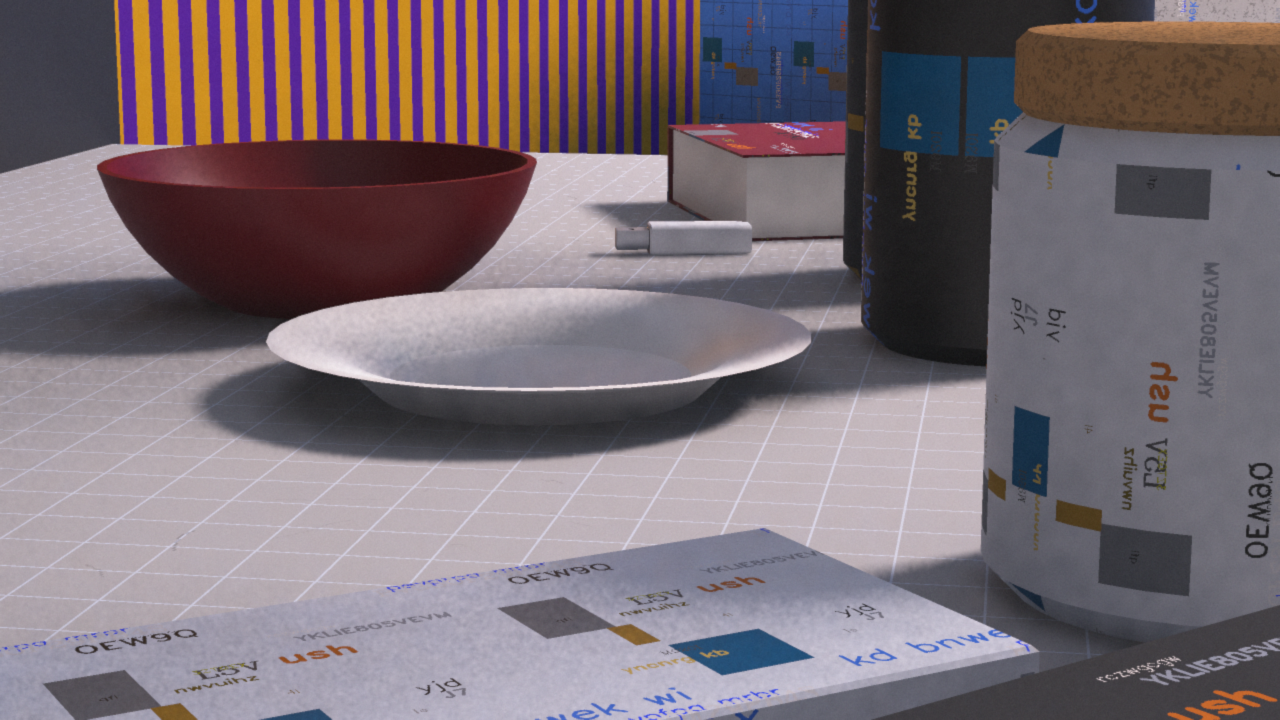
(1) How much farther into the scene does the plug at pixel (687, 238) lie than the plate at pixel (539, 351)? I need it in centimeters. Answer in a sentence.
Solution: How much farther the plug at pixel (687, 238) is than the plate at pixel (539, 351) from the camera: 19.4 cm.
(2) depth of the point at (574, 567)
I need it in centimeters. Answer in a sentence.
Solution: The scene depth at the point at (574, 567) is 35.1 cm.
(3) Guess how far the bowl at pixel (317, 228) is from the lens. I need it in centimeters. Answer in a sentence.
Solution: The bowl at pixel (317, 228) is at a depth of 65.6 cm.
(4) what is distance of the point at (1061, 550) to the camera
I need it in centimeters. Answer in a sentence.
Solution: The photo places the point at (1061, 550) at a depth of 39.4 cm.
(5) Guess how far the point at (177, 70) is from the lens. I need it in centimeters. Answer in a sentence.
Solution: The estimated depth of the point at (177, 70) from the camera is 342.5 cm.
